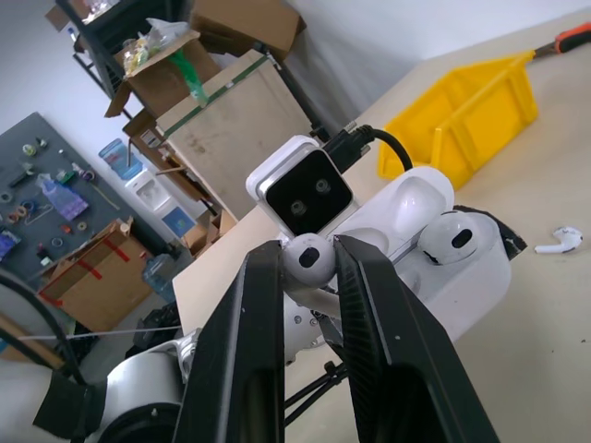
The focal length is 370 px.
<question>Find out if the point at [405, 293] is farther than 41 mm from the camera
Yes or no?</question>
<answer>yes</answer>
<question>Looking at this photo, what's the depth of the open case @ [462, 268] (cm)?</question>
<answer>11.9 cm</answer>
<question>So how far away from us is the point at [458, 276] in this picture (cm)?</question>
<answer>12.1 cm</answer>
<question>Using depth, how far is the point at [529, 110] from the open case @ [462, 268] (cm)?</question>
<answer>39.2 cm</answer>
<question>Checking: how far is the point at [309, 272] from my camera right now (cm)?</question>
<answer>10.0 cm</answer>
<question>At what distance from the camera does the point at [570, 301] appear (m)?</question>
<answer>0.232 m</answer>
